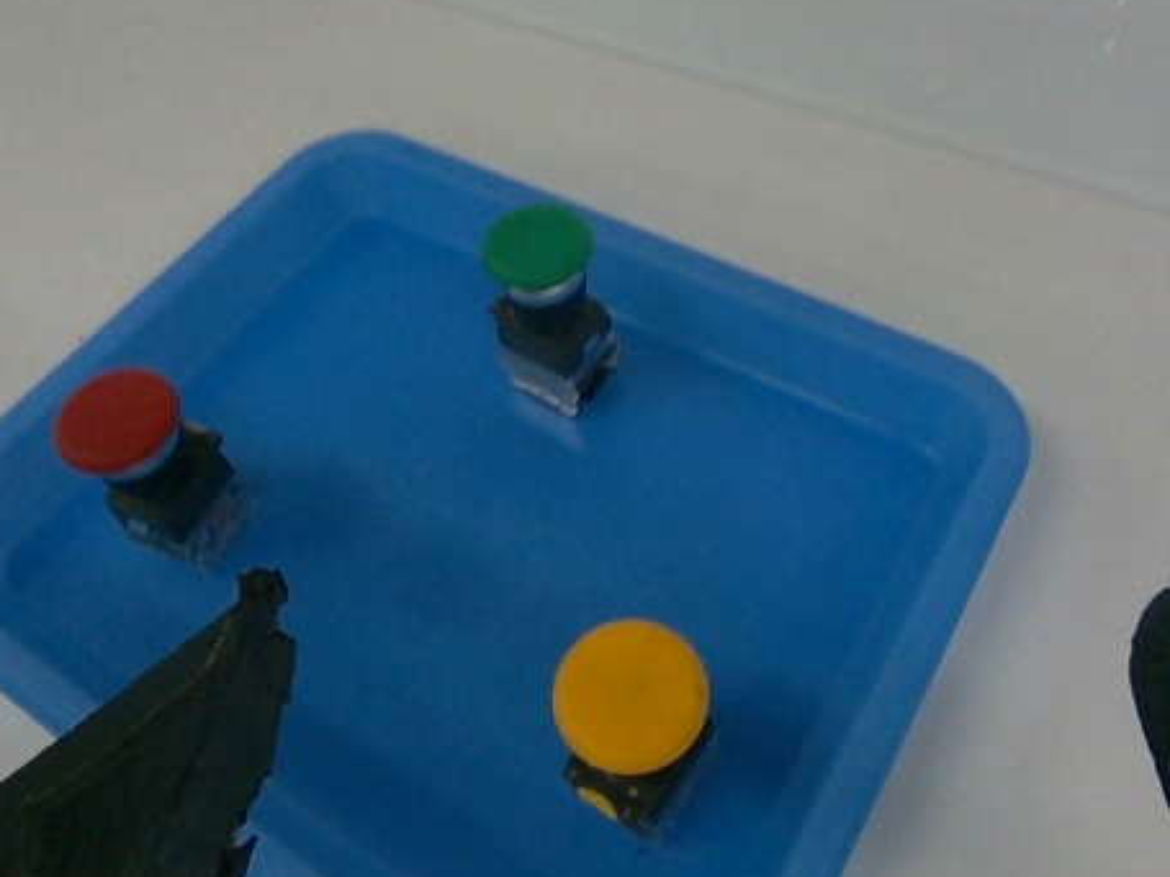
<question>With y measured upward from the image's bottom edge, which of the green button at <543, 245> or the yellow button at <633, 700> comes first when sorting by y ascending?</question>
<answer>The yellow button</answer>
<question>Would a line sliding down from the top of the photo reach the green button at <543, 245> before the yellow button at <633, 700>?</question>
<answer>Yes</answer>
